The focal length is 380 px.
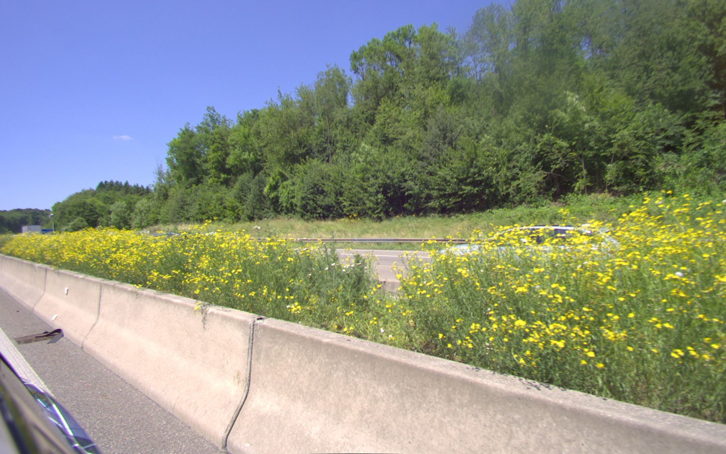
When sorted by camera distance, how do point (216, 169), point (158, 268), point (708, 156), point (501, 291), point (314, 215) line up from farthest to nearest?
point (216, 169)
point (314, 215)
point (708, 156)
point (501, 291)
point (158, 268)

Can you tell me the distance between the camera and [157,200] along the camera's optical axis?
75.0 metres

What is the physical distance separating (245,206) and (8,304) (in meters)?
43.5

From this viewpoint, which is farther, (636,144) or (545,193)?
(545,193)

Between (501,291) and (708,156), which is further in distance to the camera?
(708,156)

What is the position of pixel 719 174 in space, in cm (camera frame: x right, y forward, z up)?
(2187, 2280, 301)

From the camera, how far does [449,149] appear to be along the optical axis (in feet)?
97.1

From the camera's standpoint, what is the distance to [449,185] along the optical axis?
102 feet

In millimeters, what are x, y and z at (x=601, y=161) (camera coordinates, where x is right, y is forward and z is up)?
(18370, 28442, 4713)

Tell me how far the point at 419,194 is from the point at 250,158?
31.4 meters

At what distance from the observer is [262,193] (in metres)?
49.8

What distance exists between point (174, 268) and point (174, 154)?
265 ft

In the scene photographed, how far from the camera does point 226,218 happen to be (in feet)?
175

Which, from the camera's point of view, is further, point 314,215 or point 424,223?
point 314,215

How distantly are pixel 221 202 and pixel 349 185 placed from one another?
26.0 metres

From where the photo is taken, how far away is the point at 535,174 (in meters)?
27.4

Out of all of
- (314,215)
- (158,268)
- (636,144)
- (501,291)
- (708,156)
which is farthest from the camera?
(314,215)

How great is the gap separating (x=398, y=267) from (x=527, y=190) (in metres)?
18.3

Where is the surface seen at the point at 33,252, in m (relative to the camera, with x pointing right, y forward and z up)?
(-7.56, 8.81, -0.60)

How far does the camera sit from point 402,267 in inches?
569

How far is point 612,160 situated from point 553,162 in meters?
5.68

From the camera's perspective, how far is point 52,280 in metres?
6.54

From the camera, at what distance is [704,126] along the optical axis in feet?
88.2
